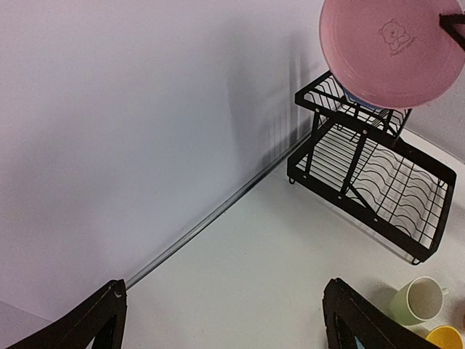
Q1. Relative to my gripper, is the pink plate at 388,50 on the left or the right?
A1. Right

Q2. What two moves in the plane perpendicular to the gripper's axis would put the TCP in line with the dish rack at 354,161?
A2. Right: 23.6 centimetres; down: 7.4 centimetres

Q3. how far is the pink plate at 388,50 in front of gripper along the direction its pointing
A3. 22.6 centimetres

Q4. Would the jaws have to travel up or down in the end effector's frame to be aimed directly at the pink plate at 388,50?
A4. Up

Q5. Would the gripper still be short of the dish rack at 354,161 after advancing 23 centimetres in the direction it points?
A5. Yes

